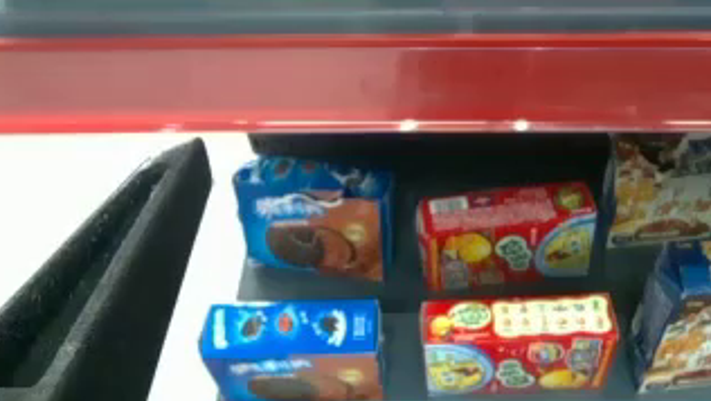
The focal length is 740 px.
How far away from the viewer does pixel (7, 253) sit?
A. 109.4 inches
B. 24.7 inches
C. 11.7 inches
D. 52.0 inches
D
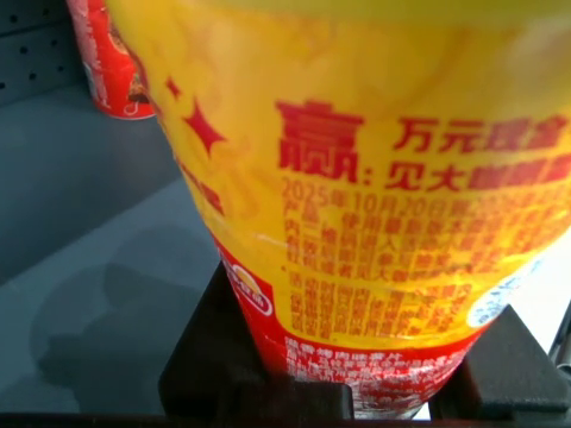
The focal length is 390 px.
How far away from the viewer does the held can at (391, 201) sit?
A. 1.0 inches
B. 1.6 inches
B
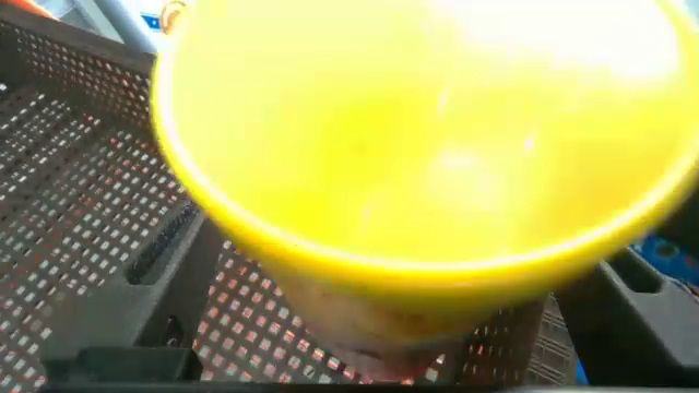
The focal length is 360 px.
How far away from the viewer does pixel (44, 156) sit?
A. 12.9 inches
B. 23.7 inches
A
